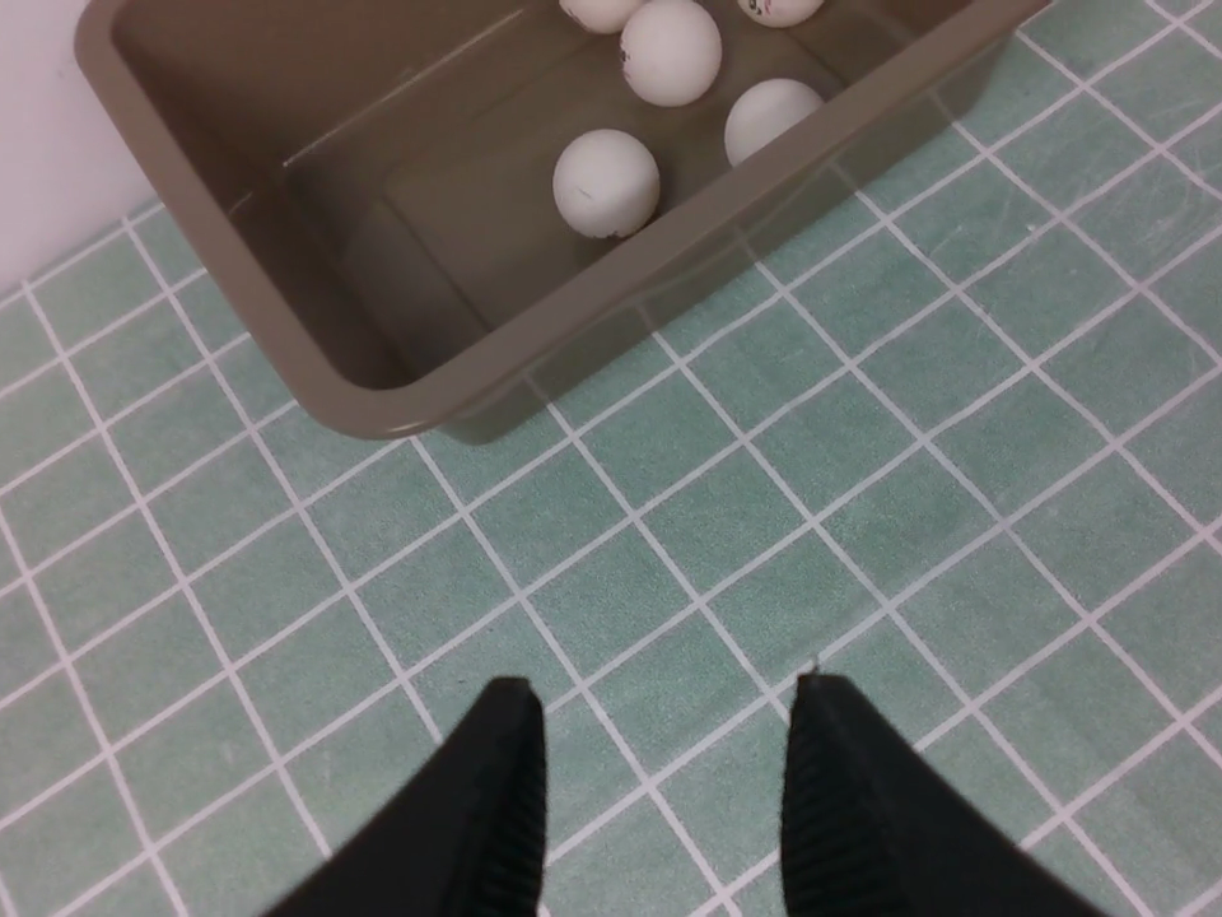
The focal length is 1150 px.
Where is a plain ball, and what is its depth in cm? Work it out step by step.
Pixel: (660, 46)
Opposite edges: (623, 53), (722, 53)
Size in pixels = 722 - 623 = 99 px
Real size ≈ 3.9 cm
Depth = focal length * real size / size in pixels = 1150 * 3.9 / 99 = 45.3 cm
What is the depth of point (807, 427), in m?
0.407
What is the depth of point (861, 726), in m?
0.102
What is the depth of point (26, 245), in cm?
47.5
